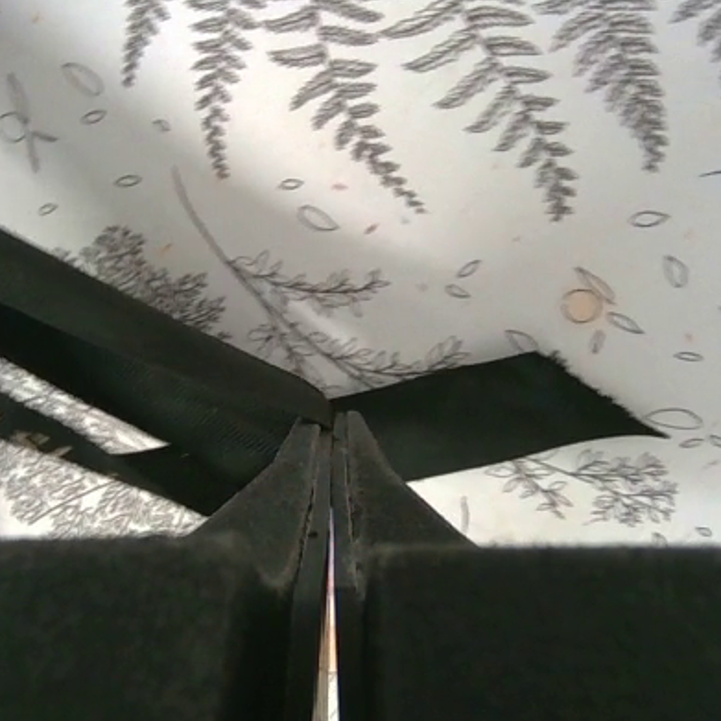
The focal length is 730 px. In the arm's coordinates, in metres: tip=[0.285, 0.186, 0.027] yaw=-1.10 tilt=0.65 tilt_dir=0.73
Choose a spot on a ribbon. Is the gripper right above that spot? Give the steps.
Ribbon: pixel (30, 308)
Going straight down, the gripper lands at: (352, 398)
Error right in the picture ≈ -0.057 m
Error up in the picture ≈ 0.025 m
Picture right, in the arm's axes = (cos(yaw), sin(yaw)) = (cos(-1.10), sin(-1.10)) = (0.454, -0.891)
Picture up, in the arm's axes = (-sin(yaw), cos(yaw)) = (0.891, 0.454)
Move = error right × picture right + error up × picture up = -0.057 × (0.454, -0.891) + 0.025 × (0.891, 0.454) = (-0.004, 0.062) m
New position = tip + move = (0.285, 0.186) + (-0.004, 0.062) = (0.281, 0.248) m
Length of the move = √((-0.004)² + 0.062²) = 0.062 m
Lined up (within 0.02 m)? 0.062 ≥ 0.02, so no
